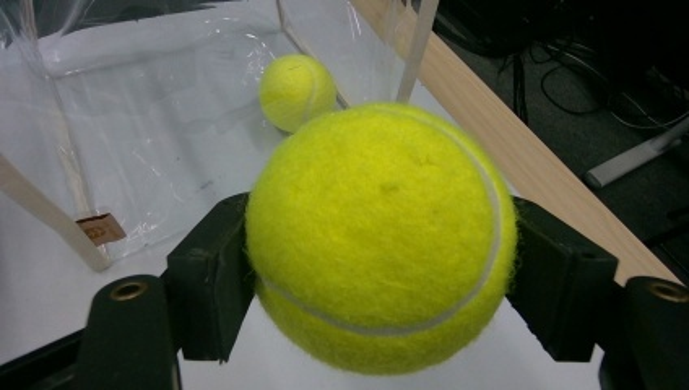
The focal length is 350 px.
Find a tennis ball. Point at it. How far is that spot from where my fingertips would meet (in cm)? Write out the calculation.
Where the fingertips would meet: at (371, 215), depth ≈ 11.2 cm
Tennis ball: at (298, 90), depth ≈ 27.9 cm
Ahead = object depth − fingertip depth = 27.9 − 11.2 = 16.7 cm
Right of the fingertips ≈ -4.5 cm
Down from the fingertips ≈ -8.9 cm
Distance = √(ahead² + right² + down²) = √(16.7² + (-4.5)² + (-8.9)²) = 19.5 cm
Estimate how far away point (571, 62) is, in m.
1.52
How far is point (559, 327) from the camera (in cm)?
7.1
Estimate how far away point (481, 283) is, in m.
0.07
